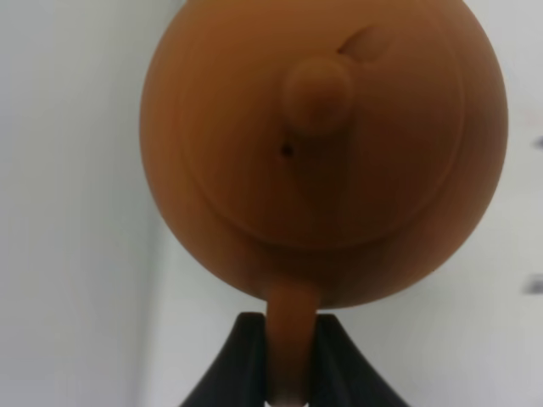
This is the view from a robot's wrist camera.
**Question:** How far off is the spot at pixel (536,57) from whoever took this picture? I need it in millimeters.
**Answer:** 256 mm.

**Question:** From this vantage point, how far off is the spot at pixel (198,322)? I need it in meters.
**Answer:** Roughly 0.361 m from the viewpoint.

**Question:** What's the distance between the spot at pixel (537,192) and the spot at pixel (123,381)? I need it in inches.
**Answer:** Estimated: 11.8 in.

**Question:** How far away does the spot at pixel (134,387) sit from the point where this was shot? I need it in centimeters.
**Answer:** Close to 37.7 cm.

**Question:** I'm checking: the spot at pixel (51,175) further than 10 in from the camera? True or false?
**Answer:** True

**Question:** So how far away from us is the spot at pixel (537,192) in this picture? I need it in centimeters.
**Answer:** The depth is 25.2 cm.

